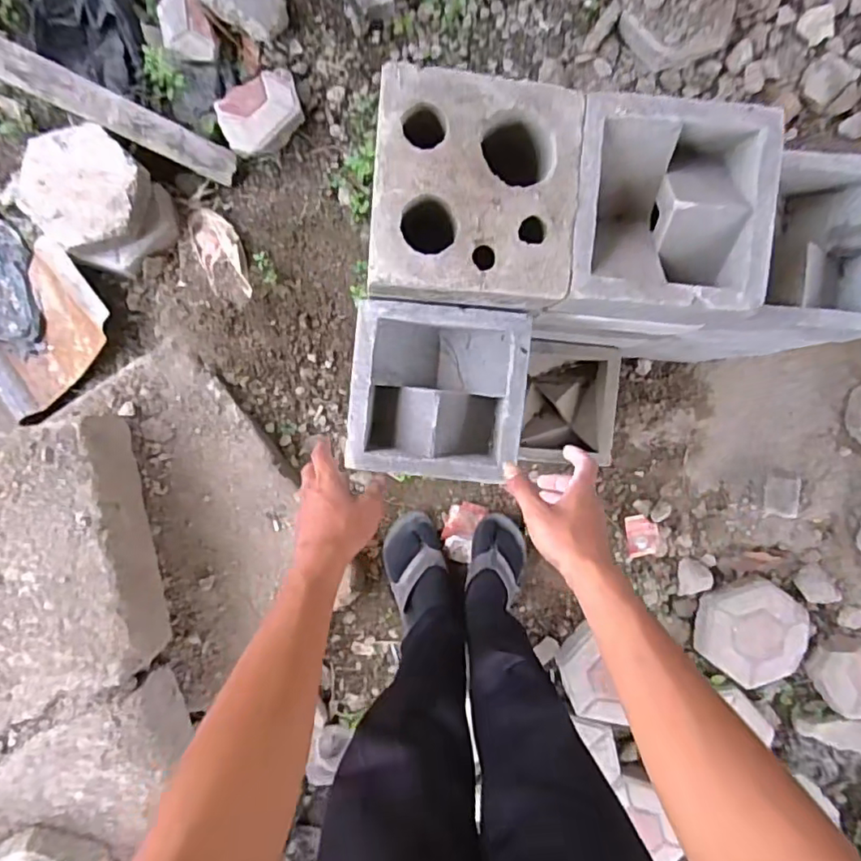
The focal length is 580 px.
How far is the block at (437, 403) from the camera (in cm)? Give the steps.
Edges: (349, 383), (524, 400)
Actual size ≈ 20.9 cm
Size in the image = √((524 − 349)² + (400 − 383)²) = 176 px
Depth = focal length × actual size / size in the image = 580 × 20.9 / 176 = 68.9 cm
